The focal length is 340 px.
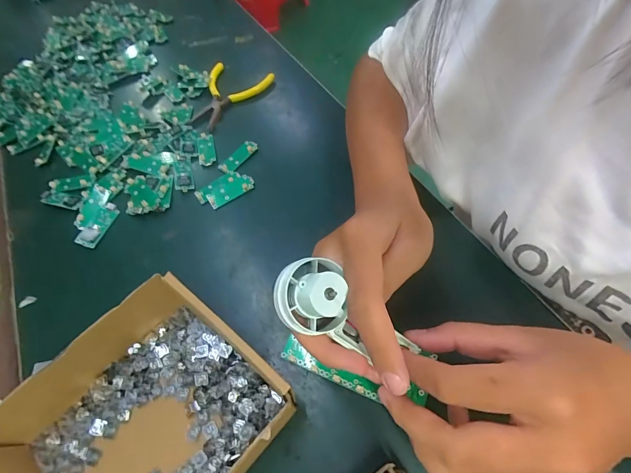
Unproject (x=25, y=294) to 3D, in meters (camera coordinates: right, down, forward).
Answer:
(-0.272, 0.054, 0.322)

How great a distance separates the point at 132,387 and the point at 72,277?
0.136 metres

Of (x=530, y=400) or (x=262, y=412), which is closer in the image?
(x=530, y=400)

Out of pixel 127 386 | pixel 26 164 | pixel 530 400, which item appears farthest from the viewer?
pixel 26 164

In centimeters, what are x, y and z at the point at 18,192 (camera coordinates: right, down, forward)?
(-33.4, -4.9, 38.7)

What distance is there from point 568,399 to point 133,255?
1.132 ft

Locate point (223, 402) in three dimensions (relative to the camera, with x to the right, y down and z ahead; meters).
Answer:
(-0.068, 0.123, 0.255)

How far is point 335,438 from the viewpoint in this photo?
9.77 inches

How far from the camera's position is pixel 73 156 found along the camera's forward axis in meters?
0.406

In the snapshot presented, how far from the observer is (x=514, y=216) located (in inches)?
10.13

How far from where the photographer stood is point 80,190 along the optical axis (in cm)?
38.2

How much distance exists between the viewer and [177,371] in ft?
0.887

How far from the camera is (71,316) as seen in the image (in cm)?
30.9

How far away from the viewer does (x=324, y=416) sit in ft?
0.843

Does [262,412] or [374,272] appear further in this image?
[262,412]

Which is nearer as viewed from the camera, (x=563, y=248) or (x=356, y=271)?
(x=356, y=271)

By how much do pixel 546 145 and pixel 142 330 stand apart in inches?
12.73

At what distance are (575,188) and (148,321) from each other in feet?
1.060

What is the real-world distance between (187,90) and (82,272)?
10.75 inches

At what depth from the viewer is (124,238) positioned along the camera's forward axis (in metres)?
0.350

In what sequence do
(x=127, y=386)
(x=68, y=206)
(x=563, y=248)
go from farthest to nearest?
(x=68, y=206), (x=127, y=386), (x=563, y=248)

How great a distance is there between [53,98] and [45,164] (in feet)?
0.363

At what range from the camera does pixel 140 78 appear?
48.7cm
